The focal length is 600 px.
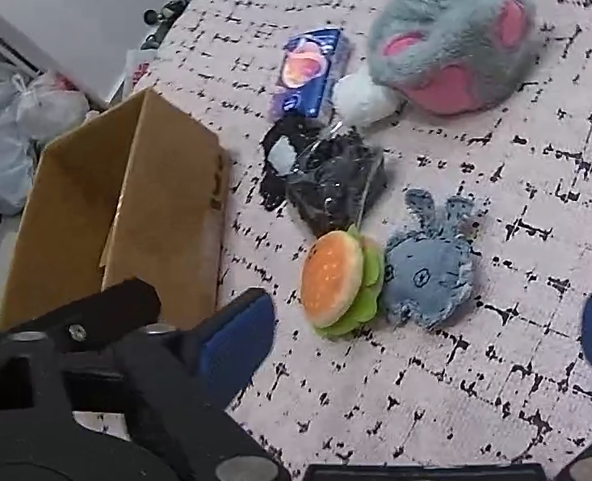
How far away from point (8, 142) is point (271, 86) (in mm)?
1351

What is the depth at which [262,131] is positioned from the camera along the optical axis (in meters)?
0.47

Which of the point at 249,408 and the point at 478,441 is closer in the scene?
the point at 478,441

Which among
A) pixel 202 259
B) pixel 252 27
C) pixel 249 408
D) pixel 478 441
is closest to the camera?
pixel 478 441

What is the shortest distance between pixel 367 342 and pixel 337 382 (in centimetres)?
2.9

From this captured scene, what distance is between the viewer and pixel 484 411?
0.27 metres

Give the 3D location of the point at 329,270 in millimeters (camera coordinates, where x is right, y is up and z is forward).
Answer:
(17, -16, 313)

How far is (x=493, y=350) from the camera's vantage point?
274mm

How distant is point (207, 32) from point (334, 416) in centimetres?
42.4

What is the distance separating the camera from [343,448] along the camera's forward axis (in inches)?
11.95

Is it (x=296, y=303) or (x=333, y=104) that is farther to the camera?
(x=333, y=104)

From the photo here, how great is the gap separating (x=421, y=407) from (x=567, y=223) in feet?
0.38

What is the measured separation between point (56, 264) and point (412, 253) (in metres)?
0.32

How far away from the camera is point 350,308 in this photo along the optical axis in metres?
0.31

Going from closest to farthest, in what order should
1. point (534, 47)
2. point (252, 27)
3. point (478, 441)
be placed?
1. point (478, 441)
2. point (534, 47)
3. point (252, 27)

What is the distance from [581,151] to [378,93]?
0.14 m

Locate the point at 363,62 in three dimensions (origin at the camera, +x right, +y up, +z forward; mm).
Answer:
(48, 129, 424)

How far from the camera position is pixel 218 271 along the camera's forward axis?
1.452 feet

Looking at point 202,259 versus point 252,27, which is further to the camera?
point 252,27

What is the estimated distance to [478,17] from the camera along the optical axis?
0.967 ft

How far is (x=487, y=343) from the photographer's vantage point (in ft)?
0.91

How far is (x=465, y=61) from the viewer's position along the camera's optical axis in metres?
0.30

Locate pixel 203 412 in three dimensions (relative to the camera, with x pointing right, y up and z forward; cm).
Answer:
(-1.3, -2.2, 7.6)
